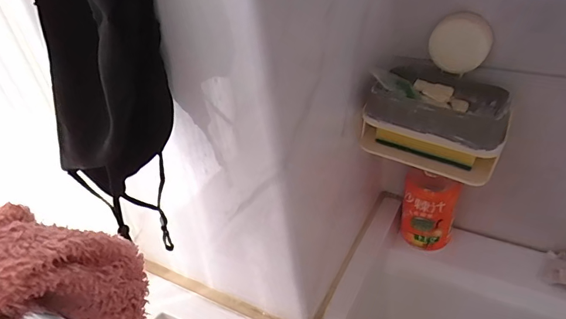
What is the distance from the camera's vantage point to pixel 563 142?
41.9 centimetres

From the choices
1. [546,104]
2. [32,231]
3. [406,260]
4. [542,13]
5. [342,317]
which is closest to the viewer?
[32,231]

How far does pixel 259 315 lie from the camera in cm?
45.5

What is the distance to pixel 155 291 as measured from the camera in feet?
1.636

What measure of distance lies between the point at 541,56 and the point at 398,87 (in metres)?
0.127

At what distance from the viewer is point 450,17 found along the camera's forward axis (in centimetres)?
38.2

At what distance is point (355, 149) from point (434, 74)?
11.1 centimetres

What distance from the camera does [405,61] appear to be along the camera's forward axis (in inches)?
17.33

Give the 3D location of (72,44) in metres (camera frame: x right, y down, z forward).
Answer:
(-0.134, -0.073, 0.265)

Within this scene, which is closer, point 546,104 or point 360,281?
point 546,104

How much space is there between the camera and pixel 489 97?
0.393 metres

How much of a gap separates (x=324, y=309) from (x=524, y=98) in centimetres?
29.7

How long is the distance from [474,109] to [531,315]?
0.805 feet

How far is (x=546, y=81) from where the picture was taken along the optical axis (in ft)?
1.254

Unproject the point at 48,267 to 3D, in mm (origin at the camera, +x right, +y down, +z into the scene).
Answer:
(-102, 47, 182)

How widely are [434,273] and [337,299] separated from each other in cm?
13.9

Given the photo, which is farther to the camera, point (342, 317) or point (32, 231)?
point (342, 317)

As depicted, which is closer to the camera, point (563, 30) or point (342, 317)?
point (563, 30)

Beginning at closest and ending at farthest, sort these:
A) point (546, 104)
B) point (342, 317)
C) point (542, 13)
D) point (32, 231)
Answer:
point (32, 231) → point (542, 13) → point (546, 104) → point (342, 317)

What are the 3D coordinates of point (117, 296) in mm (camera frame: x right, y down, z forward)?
(-85, 71, 216)

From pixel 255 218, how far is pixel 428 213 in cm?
22.6

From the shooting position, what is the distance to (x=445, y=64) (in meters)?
0.401

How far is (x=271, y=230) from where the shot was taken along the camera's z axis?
1.176 ft
